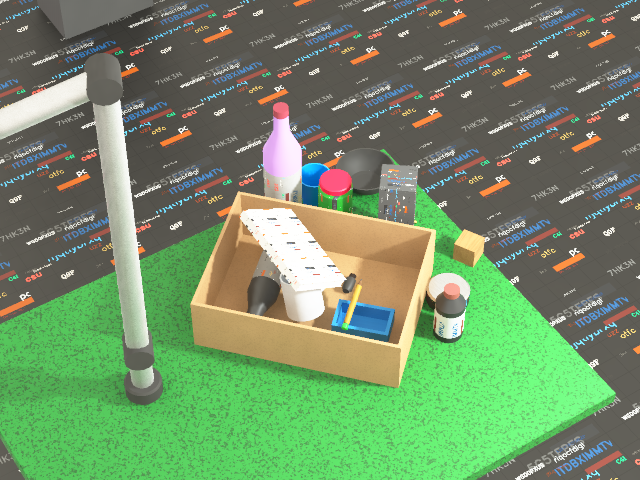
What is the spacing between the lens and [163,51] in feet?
15.92

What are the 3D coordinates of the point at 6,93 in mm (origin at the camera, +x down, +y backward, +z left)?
(-457, -4722, 978)

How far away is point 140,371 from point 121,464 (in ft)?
0.56

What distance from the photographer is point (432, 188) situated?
174.92 inches

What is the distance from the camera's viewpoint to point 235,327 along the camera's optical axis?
281.7cm

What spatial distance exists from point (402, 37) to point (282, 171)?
2028mm

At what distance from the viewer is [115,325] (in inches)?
115.03

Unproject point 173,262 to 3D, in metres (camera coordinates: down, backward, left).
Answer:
(0.045, -3.030, 0.293)

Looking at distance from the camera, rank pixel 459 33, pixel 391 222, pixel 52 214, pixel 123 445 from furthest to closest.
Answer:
1. pixel 459 33
2. pixel 52 214
3. pixel 391 222
4. pixel 123 445

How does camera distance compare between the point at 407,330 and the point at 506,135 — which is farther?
the point at 506,135

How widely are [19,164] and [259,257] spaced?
1689 mm

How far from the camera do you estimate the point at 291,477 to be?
268.9cm

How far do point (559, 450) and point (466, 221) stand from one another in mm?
810

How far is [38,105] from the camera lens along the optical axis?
2237 millimetres

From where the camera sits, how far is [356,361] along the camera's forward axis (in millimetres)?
2795

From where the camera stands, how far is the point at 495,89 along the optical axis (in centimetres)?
473.1

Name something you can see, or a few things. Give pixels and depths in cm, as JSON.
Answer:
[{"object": "bowl", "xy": [364, 169], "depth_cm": 319.5}, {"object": "marker", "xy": [352, 305], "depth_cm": 288.1}]

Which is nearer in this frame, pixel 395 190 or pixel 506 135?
pixel 395 190
